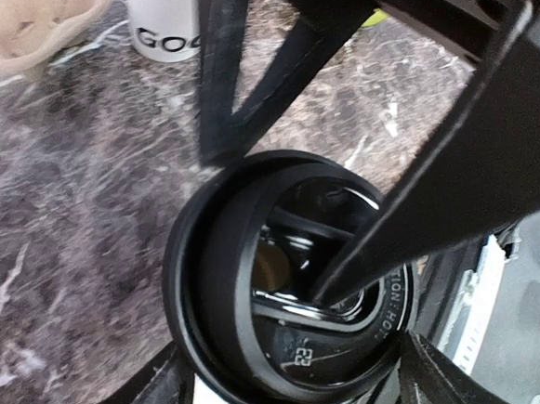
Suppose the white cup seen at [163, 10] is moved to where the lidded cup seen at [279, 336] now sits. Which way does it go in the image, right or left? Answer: right
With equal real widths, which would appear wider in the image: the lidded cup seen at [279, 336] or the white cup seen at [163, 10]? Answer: the lidded cup
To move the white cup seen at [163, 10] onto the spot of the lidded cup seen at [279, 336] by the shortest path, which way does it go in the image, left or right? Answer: right
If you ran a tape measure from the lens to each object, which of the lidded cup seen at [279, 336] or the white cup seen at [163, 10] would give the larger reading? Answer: the white cup
